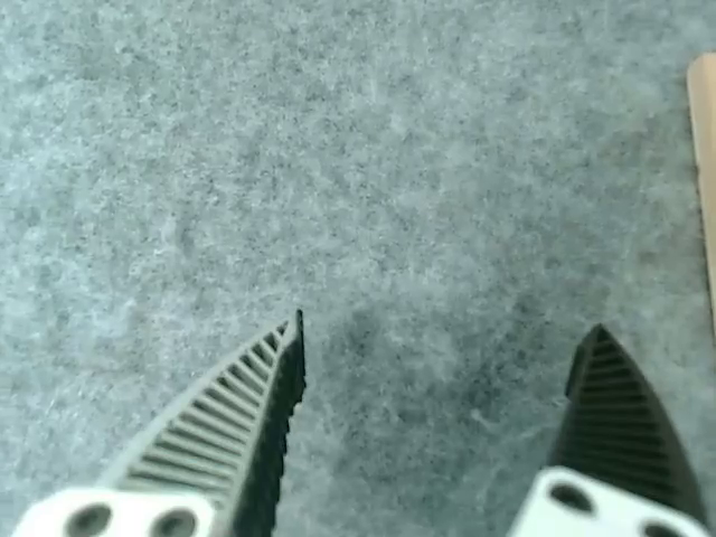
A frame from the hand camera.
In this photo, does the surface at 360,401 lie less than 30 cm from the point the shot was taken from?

Yep

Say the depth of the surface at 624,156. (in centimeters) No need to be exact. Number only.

13

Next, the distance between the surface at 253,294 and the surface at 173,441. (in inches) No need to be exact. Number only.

2

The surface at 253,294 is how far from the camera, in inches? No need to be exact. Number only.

5

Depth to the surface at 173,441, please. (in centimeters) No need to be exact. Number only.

7

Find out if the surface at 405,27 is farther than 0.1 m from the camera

Yep

